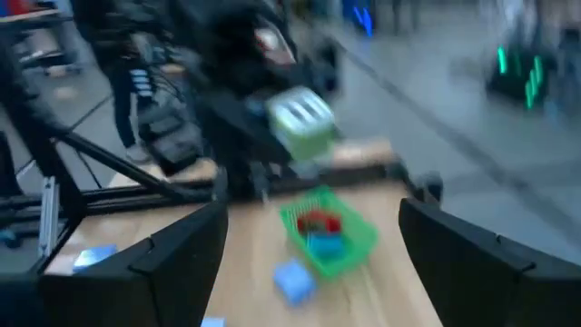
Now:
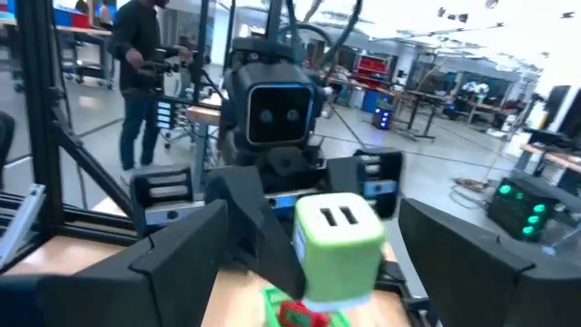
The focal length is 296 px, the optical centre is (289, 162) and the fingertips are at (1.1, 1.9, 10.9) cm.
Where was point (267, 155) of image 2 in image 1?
[231, 74]
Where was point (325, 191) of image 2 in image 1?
[283, 87]
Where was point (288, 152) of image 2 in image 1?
[246, 66]
